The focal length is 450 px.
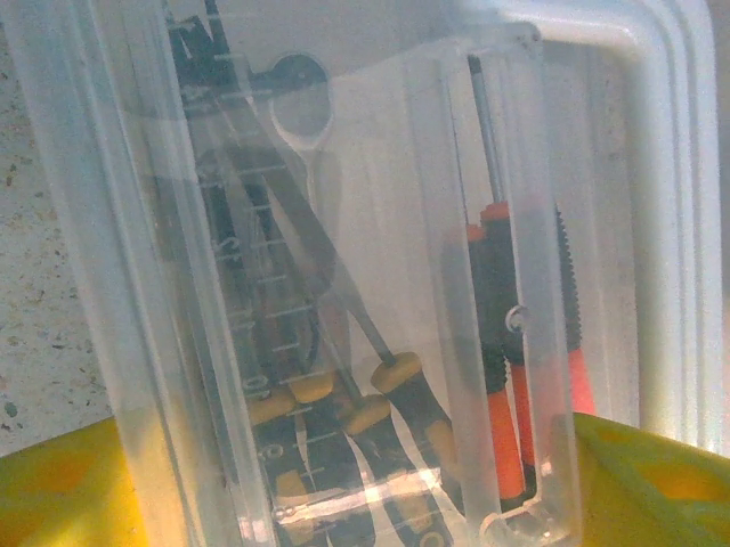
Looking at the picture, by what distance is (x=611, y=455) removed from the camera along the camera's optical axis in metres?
0.072

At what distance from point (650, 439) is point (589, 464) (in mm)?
11

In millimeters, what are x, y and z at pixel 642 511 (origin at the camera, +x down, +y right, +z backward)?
(34, 40, -63)

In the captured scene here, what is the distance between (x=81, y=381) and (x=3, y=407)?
0.99 inches

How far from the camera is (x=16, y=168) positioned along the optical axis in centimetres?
15.5

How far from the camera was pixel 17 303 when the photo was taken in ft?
0.518

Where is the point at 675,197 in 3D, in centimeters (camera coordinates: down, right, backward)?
(-2.0, 8.2, -11.6)

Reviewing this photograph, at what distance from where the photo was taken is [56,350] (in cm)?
16.4

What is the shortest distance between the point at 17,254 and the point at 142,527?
0.425 feet

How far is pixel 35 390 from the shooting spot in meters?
0.162

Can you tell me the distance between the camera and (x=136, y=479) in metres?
0.073

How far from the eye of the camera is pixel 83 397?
168mm

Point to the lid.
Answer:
(376, 171)

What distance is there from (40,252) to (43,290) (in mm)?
14

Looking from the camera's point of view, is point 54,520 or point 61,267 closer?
point 54,520

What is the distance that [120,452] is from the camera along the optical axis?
0.071 m
